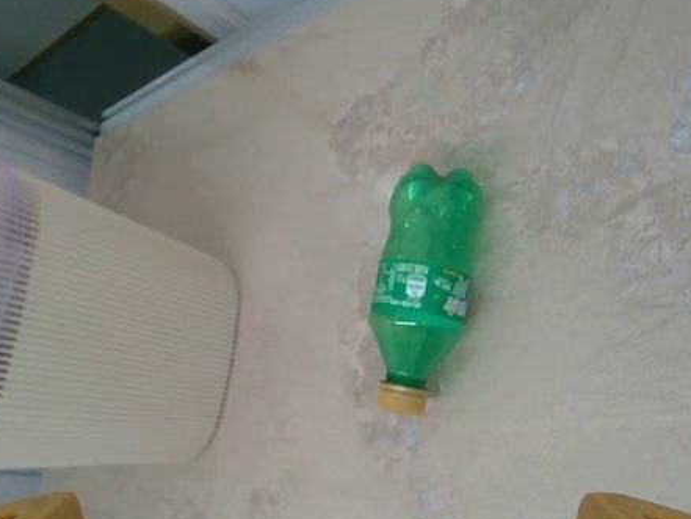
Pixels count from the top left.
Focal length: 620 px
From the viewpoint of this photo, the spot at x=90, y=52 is 310.2 cm away.
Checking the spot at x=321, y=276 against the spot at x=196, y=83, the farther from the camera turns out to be the spot at x=196, y=83.
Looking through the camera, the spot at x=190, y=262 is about 55.0 cm away.
